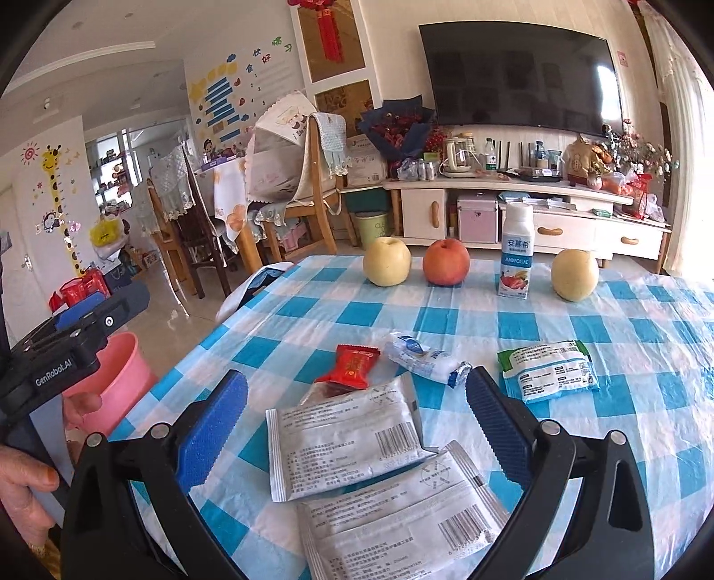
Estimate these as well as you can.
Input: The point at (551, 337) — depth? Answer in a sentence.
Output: In this image, the depth of the point at (551, 337) is roughly 28 cm.
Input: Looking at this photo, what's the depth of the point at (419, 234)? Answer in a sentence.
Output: The camera is separated from the point at (419, 234) by 152 cm.
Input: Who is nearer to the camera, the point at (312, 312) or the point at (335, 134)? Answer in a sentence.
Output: Of the point at (312, 312) and the point at (335, 134), the one in front from the camera's view is the point at (312, 312).
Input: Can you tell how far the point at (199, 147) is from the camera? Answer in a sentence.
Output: The estimated depth of the point at (199, 147) from the camera is 224 cm.
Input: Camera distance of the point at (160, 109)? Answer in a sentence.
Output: Looking through the camera, the point at (160, 109) is about 279 cm away.
